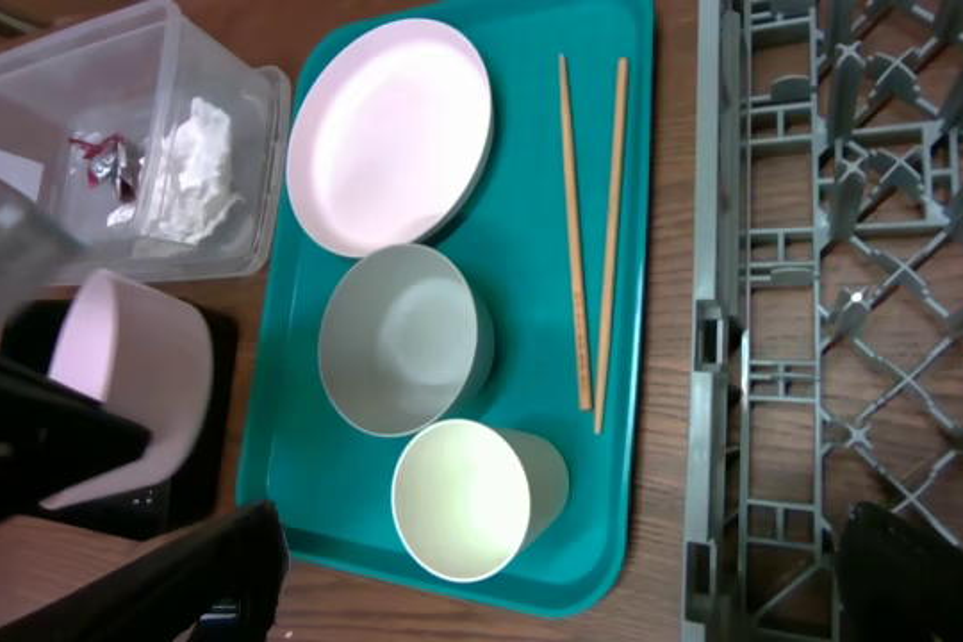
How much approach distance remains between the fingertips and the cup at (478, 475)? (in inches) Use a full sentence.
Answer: Depth-wise, along the approach, the cup at (478, 475) lies in front of the fingers by 6.2 in.
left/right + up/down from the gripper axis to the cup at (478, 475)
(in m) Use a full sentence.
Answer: Aligning the claw with the cup at (478, 475) in the gripper's frame takes 0.040 m to the left and 0.119 m down.
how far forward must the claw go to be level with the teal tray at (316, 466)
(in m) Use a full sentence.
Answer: The forward offset of the teal tray at (316, 466) from the gripper's fingertips along the gripper's axis is 0.269 m.
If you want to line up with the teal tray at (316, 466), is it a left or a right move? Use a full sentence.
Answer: To line up with the teal tray at (316, 466), the gripper must shift left.
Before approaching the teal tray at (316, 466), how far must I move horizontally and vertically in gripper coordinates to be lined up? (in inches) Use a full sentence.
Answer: In the end effector's frame, pointing the fingers straight at the teal tray at (316, 466) calls for a shift of 7.1 in to the left and 8.1 in down.
